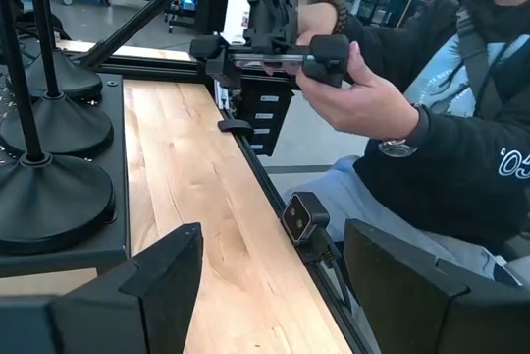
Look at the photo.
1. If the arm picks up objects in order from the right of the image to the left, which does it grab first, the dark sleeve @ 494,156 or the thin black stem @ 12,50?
the dark sleeve
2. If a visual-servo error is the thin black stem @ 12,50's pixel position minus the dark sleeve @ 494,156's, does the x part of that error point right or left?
left
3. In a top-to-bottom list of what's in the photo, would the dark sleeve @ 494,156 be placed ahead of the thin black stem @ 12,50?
no
